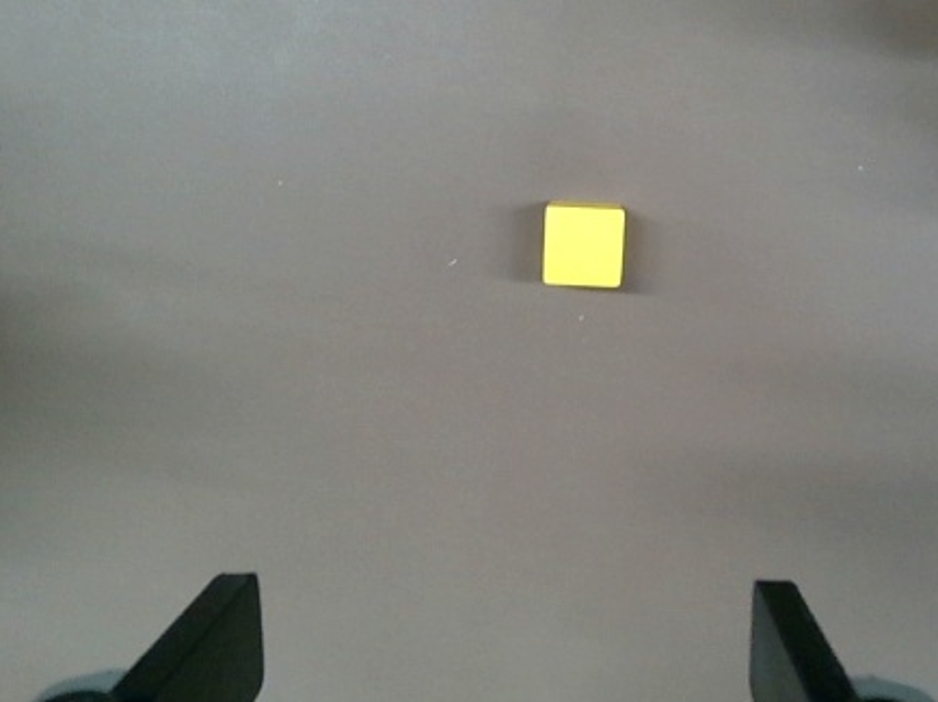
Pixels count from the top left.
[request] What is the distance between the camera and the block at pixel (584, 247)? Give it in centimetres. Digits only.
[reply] 53.6
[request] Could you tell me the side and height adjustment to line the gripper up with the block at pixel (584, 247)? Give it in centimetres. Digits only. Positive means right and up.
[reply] 2.4, 4.8
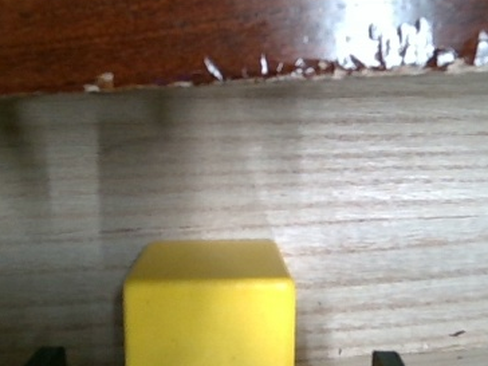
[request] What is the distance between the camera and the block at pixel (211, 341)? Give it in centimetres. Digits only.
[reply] 15.2
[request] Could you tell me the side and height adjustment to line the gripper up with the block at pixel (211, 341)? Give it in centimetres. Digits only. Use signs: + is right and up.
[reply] -0.3, 1.2
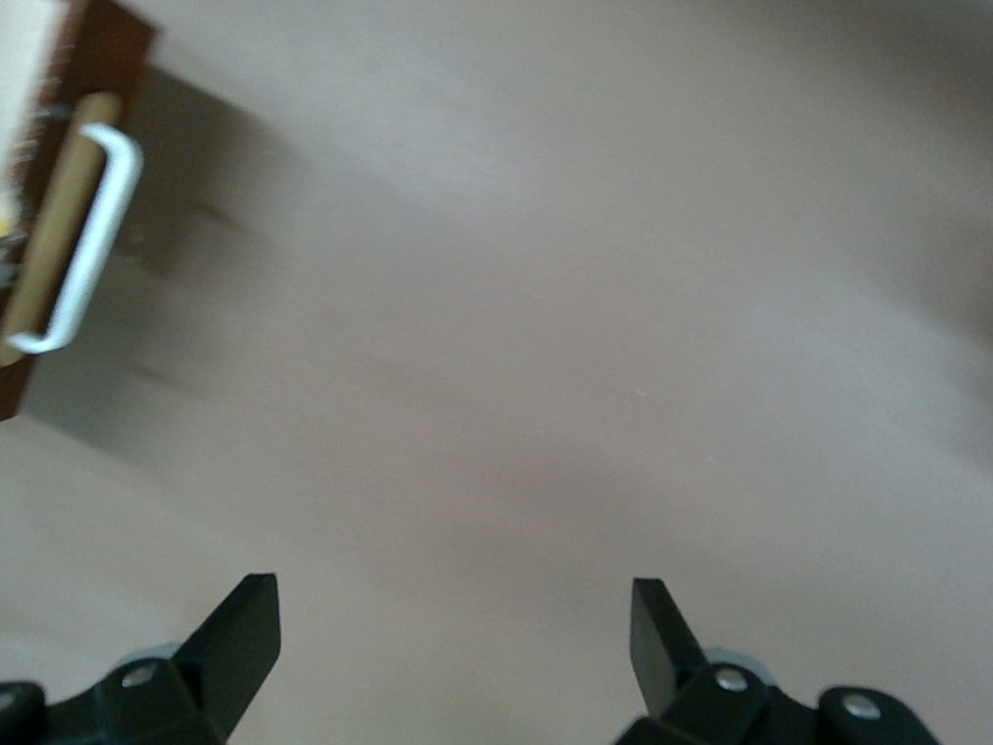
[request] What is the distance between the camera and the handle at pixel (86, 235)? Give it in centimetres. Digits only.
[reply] 42.7
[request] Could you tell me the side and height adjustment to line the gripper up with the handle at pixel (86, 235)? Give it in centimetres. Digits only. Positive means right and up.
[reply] -28.4, 12.9
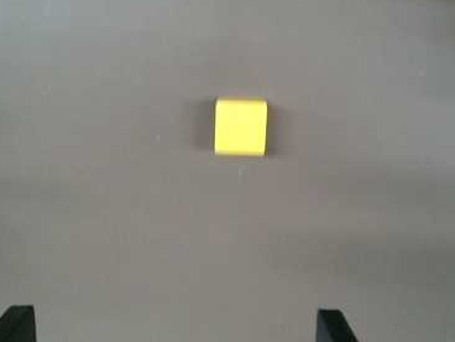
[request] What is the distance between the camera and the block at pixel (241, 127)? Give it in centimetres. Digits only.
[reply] 47.3
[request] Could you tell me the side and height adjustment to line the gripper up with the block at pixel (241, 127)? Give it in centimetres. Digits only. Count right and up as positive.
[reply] 4.3, 4.3
